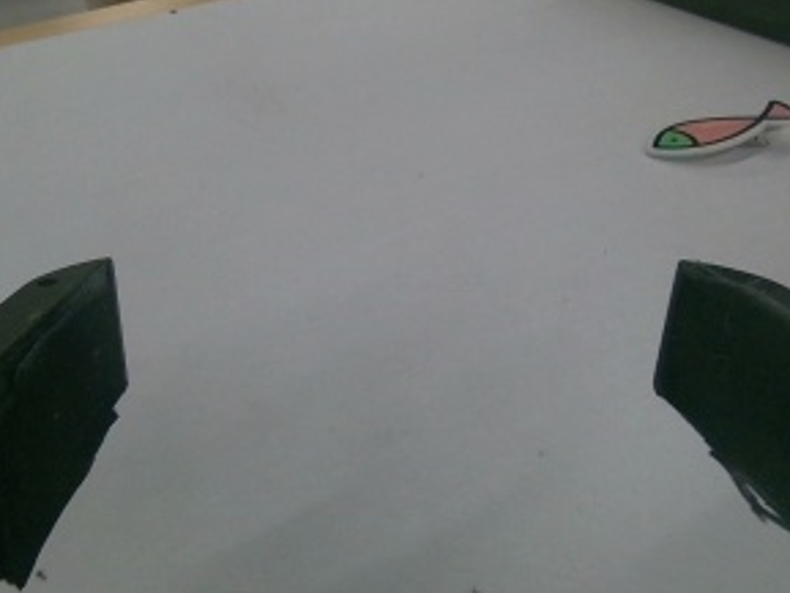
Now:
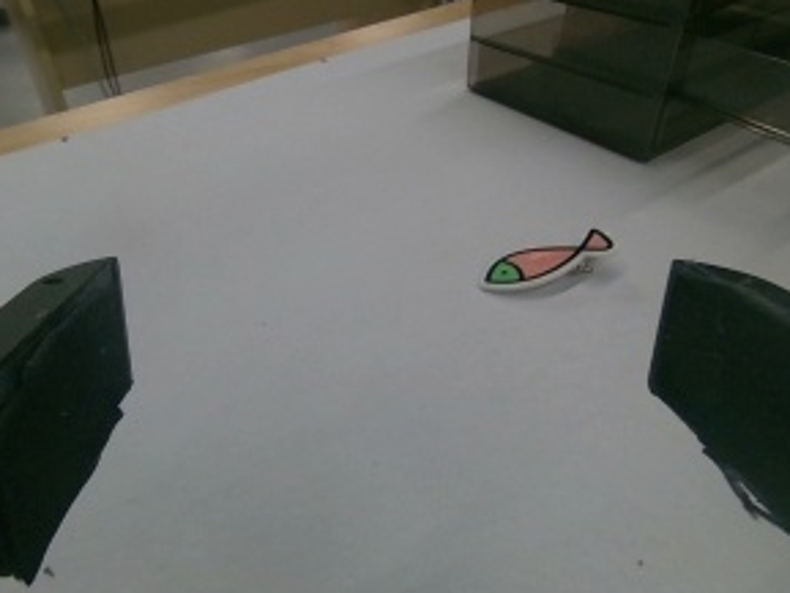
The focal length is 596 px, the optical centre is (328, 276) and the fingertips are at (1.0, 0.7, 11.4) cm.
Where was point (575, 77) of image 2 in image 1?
out of view
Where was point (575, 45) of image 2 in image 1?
out of view
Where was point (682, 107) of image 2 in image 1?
out of view
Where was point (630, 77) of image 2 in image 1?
out of view
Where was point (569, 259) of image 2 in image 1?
[748, 128]
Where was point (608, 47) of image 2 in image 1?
out of view
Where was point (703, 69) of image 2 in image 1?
out of view
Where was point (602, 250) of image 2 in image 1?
[787, 118]
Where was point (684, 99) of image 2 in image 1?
out of view
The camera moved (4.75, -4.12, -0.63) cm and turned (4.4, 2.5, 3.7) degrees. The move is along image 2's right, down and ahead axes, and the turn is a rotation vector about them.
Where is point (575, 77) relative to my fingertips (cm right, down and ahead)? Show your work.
Same point in image 1: out of view, so can't triangulate
Depth by eye ≈ 32.0 cm
Right of the camera ≈ 13.4 cm
Down from the camera ≈ -10.8 cm
From the fingertips = (right, down, depth) - fingertips = (13.4, -10.8, 32.0) - (1.0, 0.7, 11.4) = (12.4, -11.5, 20.6) cm
If I closed now, would that point be between the fingertips? no
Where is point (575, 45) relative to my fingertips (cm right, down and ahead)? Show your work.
Same point in image 1: out of view, so can't triangulate
Depth by eye ≈ 31.2 cm
Right of the camera ≈ 13.1 cm
Down from the camera ≈ -12.2 cm
From the fingertips = (right, down, depth) - fingertips = (13.1, -12.2, 31.2) - (1.0, 0.7, 11.4) = (12.1, -12.9, 19.8) cm
If I closed now, would that point be between the fingertips? no
